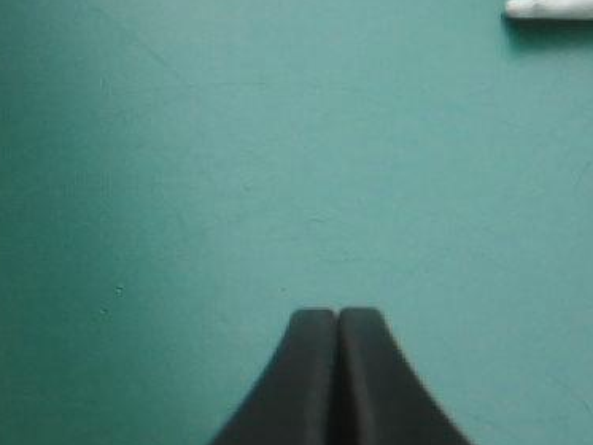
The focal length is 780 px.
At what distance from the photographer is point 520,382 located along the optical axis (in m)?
0.42

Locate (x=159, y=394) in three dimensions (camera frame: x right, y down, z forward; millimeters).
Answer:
(-70, 88, 418)

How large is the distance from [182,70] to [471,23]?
19.1 cm

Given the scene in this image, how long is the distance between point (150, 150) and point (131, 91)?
4.2 cm

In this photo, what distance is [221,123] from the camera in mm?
473

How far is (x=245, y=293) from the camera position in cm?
43.7

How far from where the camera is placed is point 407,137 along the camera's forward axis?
0.47m

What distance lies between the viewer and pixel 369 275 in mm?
443

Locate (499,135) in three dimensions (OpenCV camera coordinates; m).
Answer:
(0.125, -0.053, 0.477)

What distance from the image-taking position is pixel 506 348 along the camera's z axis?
16.97 inches

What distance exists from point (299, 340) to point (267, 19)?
1.383ft

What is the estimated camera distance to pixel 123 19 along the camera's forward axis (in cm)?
49.6

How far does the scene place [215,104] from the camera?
47.7 centimetres

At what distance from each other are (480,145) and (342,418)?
39.4 centimetres

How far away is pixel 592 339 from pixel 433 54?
7.77 inches

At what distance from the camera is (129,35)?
1.615 feet

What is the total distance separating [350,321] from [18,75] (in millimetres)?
420

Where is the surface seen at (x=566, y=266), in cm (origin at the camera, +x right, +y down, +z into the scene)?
(15.5, 2.5, 44.9)
